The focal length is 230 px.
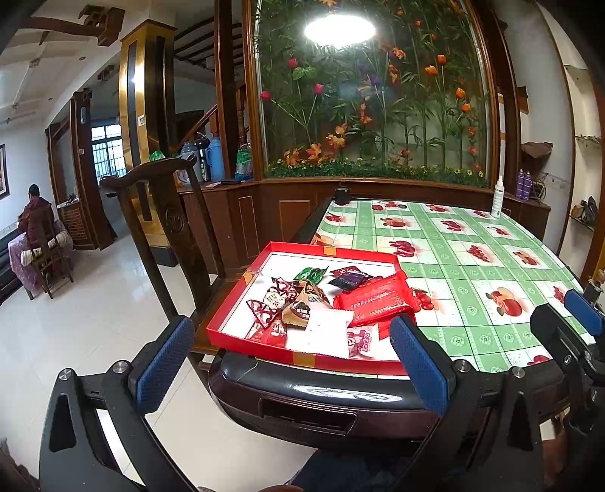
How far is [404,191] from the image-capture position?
1416 mm

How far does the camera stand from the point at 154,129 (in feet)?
5.456

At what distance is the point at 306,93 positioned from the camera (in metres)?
1.355

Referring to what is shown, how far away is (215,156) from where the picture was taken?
5.424 feet

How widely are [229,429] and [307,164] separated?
1634mm

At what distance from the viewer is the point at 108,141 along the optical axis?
3.346 m

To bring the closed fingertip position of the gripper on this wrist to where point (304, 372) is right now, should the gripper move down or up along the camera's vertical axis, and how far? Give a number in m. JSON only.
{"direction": "down", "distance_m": 0.106}

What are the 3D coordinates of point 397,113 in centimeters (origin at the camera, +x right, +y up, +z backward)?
(72.7, 91.6, -127.3)

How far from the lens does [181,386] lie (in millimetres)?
950

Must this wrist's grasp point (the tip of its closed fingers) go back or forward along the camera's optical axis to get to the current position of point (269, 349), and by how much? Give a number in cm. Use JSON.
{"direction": "forward", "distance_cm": 11.7}

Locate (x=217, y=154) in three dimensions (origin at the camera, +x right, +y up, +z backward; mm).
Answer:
(-569, 719, -1639)

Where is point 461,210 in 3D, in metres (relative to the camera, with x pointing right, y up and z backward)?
(0.695, 0.154, -0.757)

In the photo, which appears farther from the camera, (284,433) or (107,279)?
(107,279)

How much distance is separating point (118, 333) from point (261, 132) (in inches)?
72.09

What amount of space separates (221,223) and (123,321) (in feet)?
3.684

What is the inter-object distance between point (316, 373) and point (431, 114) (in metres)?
1.737

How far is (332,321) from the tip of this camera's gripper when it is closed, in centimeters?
14.7

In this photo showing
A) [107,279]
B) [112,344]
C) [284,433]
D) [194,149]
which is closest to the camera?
[284,433]

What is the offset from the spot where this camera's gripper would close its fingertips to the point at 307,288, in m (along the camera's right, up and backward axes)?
(0.022, -0.018, -0.172)

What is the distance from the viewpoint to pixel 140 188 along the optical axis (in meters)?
1.811

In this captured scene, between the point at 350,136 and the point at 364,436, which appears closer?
the point at 364,436

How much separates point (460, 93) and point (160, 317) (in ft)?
9.027

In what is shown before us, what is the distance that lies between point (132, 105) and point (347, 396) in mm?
2508

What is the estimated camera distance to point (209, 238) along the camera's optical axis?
2.865 ft

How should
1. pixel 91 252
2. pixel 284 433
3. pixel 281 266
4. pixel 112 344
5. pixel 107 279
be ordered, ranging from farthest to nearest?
pixel 91 252 > pixel 107 279 > pixel 112 344 > pixel 281 266 > pixel 284 433

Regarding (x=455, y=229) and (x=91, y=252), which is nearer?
(x=455, y=229)

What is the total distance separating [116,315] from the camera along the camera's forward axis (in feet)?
4.795
